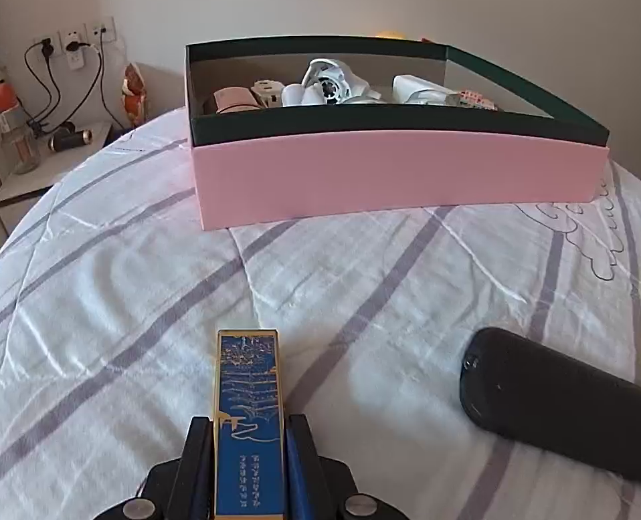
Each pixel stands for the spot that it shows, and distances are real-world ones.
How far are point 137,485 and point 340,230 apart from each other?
147mm

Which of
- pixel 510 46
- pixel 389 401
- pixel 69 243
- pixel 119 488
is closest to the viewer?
pixel 119 488

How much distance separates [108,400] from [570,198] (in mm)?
304

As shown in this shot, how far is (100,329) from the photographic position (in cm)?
14.3

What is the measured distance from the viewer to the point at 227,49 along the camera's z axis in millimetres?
353

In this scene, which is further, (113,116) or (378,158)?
(113,116)

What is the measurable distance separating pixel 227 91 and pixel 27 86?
1188mm

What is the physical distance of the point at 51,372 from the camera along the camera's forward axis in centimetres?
12.4

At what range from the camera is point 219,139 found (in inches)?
6.99

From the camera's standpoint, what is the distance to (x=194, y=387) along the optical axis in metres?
0.127

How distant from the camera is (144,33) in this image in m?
1.036

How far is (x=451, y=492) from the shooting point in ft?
0.341

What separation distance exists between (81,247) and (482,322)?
0.626ft

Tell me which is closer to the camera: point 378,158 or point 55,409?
point 55,409

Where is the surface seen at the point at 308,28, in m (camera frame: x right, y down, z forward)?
(-0.007, -0.758, 1.194)

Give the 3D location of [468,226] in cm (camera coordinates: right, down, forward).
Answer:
(8.2, -2.0, 21.8)

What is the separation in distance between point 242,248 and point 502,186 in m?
0.162

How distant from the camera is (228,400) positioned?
10.9cm

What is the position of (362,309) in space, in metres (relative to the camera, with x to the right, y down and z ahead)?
(0.017, 0.019, 0.162)

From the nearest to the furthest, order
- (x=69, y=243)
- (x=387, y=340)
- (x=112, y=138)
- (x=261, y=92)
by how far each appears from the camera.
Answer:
(x=387, y=340), (x=69, y=243), (x=261, y=92), (x=112, y=138)

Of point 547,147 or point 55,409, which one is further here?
point 547,147

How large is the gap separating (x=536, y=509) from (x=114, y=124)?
54.18 inches

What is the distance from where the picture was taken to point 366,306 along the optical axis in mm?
163
